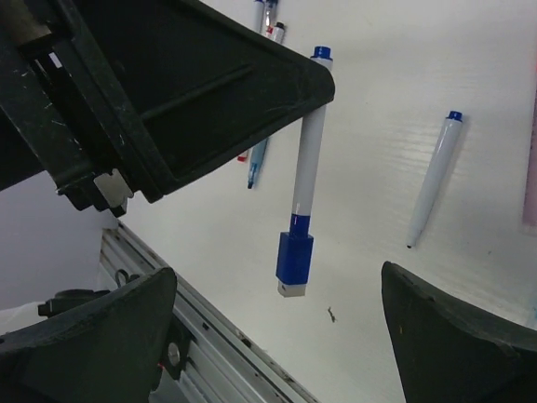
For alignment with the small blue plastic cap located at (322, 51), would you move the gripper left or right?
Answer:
Right
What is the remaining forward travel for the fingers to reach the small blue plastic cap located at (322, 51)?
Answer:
7 cm
